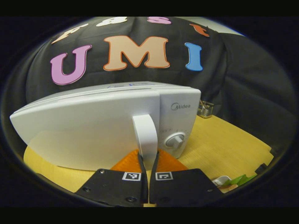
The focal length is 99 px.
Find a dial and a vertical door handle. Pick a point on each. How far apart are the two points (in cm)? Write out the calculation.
Dial: at (174, 141), depth ≈ 16.8 cm
Vertical door handle: at (145, 134), depth ≈ 10.7 cm
Offset across the image ≈ 5.8 cm
Depth offset = 16.8 − 10.7 = 6.1 cm
Straight-line distance = √(offset across the image² + depth offset²) = √(5.8² + 6.1²) = 8.4 cm
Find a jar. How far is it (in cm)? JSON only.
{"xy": [204, 109], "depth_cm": 47.8}
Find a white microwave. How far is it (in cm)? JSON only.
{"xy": [86, 124], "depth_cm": 11.0}
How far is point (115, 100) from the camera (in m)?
0.11
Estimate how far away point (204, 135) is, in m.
0.34
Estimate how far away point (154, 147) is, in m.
0.11
